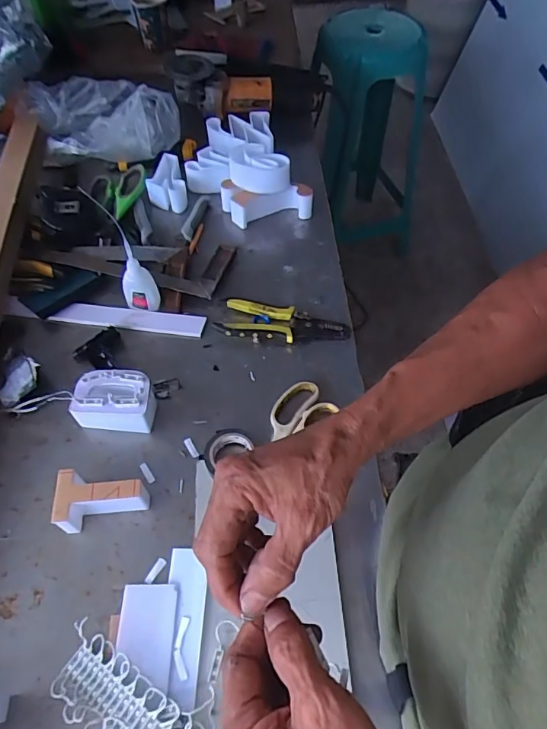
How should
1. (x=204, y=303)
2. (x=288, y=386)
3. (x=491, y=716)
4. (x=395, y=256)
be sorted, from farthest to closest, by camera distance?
(x=395, y=256), (x=204, y=303), (x=288, y=386), (x=491, y=716)

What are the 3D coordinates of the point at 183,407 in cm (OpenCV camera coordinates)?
(-10.7, 5.1, 57.7)

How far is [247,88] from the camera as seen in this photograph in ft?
2.845

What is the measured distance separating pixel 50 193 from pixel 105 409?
14.79 inches

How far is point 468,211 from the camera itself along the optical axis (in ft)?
5.860

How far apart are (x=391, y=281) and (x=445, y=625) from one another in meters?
1.549

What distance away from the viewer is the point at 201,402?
0.578 m

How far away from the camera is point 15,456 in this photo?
542mm

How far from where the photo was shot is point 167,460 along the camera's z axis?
546 millimetres

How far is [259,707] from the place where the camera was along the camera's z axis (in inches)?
10.05

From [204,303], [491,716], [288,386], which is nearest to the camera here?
[491,716]

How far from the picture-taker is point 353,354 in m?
0.624

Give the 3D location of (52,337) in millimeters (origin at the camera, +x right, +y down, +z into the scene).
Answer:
(-286, -35, 631)

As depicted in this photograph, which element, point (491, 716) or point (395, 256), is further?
point (395, 256)

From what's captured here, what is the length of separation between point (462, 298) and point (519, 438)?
155.4 centimetres

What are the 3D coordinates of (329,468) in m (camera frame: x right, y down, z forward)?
(0.034, 0.064, 0.299)

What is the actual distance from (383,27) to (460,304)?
899mm

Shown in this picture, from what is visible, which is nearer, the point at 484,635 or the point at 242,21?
the point at 484,635

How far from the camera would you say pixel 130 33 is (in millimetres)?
1034

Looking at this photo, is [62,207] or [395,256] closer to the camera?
[62,207]

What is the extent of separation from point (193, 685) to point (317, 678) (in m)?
0.223

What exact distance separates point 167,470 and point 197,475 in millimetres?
36

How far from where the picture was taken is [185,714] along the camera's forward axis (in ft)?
1.304
